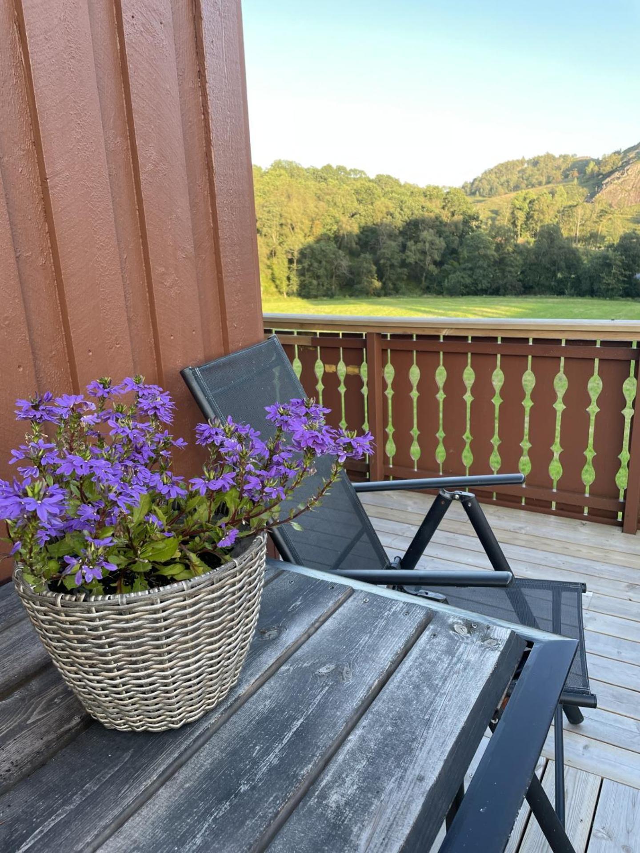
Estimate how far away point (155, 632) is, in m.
0.678
